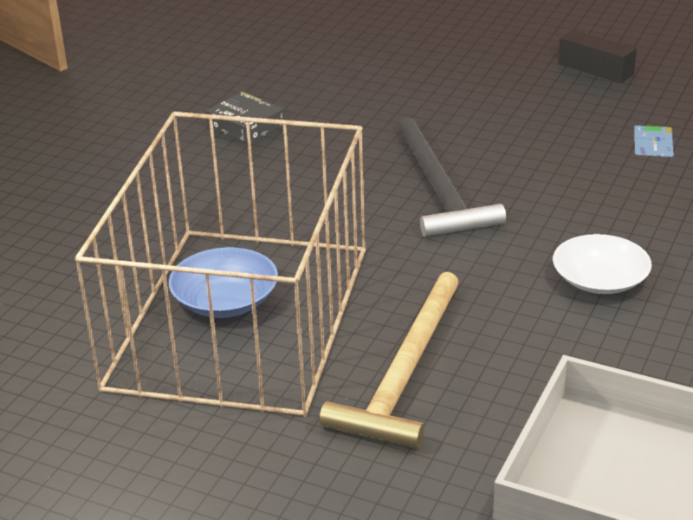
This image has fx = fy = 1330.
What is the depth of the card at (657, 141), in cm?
192.1
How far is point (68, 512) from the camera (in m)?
1.35
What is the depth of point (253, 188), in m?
1.71
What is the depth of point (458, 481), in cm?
137.3
